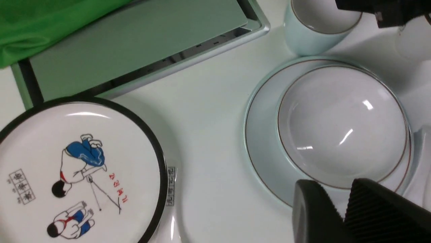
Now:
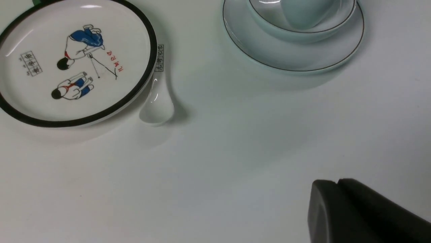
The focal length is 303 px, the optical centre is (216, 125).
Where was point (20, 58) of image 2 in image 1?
[8, 180]
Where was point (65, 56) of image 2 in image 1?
[61, 178]
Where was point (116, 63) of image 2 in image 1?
[120, 191]
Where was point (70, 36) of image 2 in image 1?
[65, 150]
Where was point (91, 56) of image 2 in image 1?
[90, 180]
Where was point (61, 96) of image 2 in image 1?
[58, 233]
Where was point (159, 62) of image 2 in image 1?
[169, 194]
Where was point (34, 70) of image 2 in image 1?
[26, 196]
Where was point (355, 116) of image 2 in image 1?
out of view
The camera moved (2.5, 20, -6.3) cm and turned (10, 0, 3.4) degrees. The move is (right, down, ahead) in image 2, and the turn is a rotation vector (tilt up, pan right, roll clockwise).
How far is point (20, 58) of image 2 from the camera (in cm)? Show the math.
In image 1: (8, 180)
Lens distortion: small
Without the rotation = (8, 180) rotated by (-10, 0, -3.4) degrees = (2, 250)
Parallax in y = 250 − 58 = 192 px
Pixels from centre = 250 − 125 = 125 px
Depth = (focal length × move down − pixels from centre × move ahead) ÷ parallax = (303 × 20 − 125 × (-6.3)) ÷ 192 = (6060 − (-787.5)) ÷ 192 = 6847.5 ÷ 192 = 35.7 cm
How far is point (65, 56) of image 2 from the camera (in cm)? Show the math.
In image 1: (61, 178)
Lens distortion: small
Without the rotation = (61, 178) rotated by (-10, 0, -3.4) degrees = (58, 245)
Parallax in y = 245 − 56 = 189 px
Pixels from centre = 245 − 125 = 120 px
Depth = (focal length × move down − pixels from centre × move ahead) ÷ parallax = (303 × 20 − 120 × (-6.3)) ÷ 189 = (6060 − (-756)) ÷ 189 = 6816 ÷ 189 = 36.1 cm
